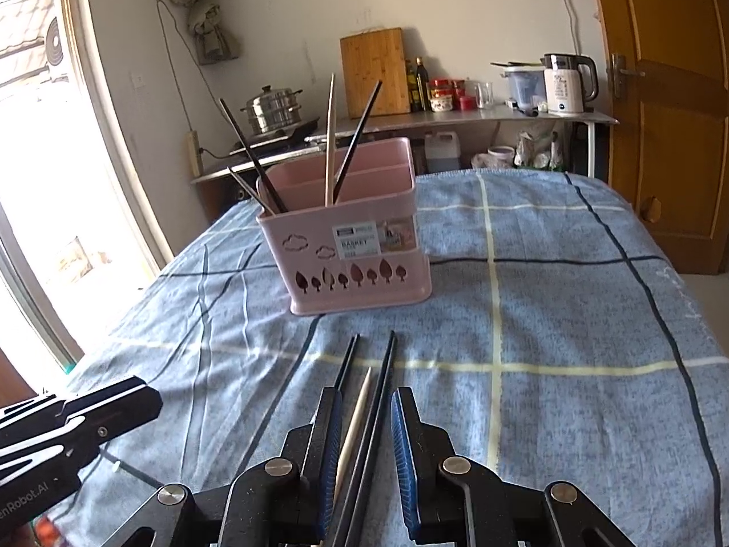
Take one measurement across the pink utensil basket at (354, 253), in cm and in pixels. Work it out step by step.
Physical size: about 13.7 cm
Edge pixels: (267, 242), (415, 219)
Apparent size = sqrt((415 - 267)^2 + (242 - 219)^2) = 150 px
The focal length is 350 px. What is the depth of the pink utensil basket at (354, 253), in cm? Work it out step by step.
Distance from the camera = focal length * physical size / apparent size = 350 * 13.7 / 150 = 32.0 cm
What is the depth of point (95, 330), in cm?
202.8
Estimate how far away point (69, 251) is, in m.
2.96
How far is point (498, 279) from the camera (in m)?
0.33
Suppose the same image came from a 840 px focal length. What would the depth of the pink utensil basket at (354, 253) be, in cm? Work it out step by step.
Distance from the camera = focal length * physical size / apparent size = 840 * 13.7 / 150 = 76.7 cm
